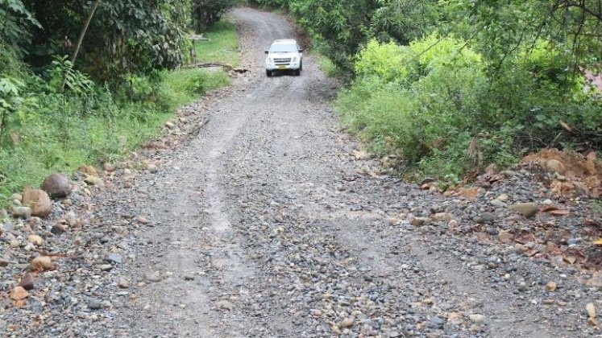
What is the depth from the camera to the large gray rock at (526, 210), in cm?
734.8
